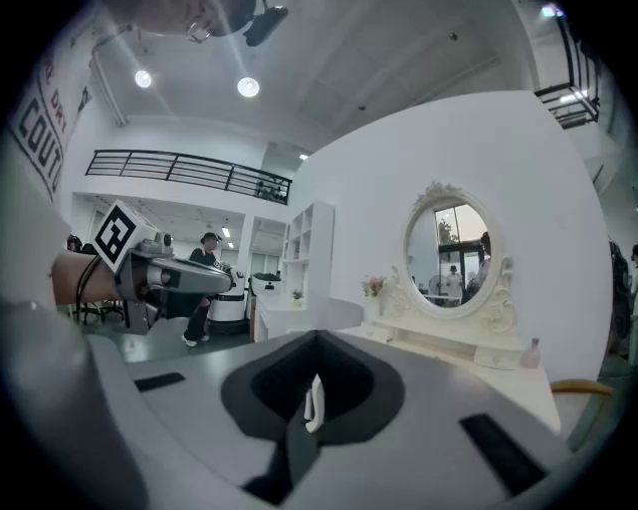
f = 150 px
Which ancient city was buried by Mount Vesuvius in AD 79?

Pompeii was buried by the eruption of Mount Vesuvius in AD 79.

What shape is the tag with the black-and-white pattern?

The tag is square.

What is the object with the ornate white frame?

A mirror.

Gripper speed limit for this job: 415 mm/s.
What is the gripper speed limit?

415 mm/s

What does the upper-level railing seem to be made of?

It seems to be made of black metal.

Estimate depth: pixel (361, 265). I need it in feet.

Roughly 3.8 ft

